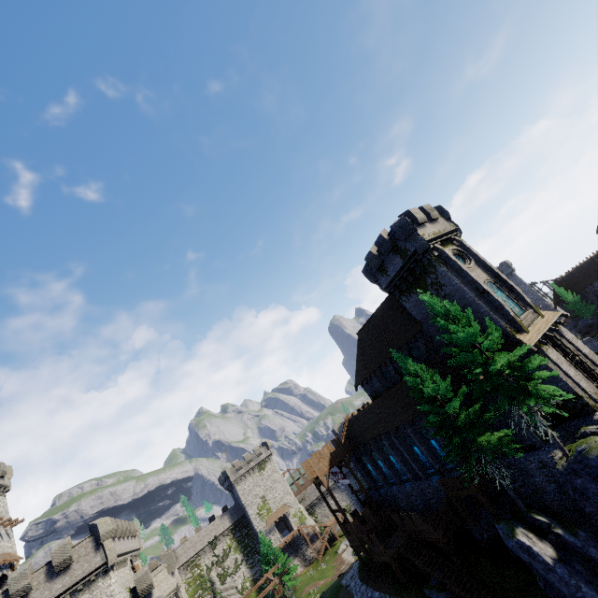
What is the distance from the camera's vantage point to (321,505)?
215ft

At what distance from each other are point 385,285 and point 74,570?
129 ft

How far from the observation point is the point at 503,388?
1895 centimetres

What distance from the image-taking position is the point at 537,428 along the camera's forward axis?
21938mm

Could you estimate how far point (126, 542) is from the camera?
3634 cm

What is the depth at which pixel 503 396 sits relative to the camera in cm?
1817

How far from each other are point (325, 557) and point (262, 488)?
55.4ft

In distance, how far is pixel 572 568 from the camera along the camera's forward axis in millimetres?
17969

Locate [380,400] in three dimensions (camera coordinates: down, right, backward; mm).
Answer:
(12058, 9724, -35562)

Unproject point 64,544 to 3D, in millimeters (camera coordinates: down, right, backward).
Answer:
(22725, -21773, -27703)

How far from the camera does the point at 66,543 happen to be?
2778 centimetres

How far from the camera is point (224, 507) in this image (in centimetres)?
6475

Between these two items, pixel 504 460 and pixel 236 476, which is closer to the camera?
pixel 504 460

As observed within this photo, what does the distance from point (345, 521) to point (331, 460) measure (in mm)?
7371

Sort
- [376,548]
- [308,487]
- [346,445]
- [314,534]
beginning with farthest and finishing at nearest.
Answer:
[308,487] > [314,534] > [346,445] > [376,548]

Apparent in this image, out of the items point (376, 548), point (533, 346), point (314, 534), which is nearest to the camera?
point (533, 346)

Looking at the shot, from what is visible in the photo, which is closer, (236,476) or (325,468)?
(325,468)

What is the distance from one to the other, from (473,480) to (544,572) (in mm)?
5846

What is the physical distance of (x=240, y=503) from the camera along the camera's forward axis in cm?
6147

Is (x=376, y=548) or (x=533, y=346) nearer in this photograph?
(x=533, y=346)

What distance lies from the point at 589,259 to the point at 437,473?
4762cm

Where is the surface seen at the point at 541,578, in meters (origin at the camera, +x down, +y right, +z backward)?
(18.25, 15.81, -19.50)

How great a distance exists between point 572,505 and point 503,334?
11748 mm
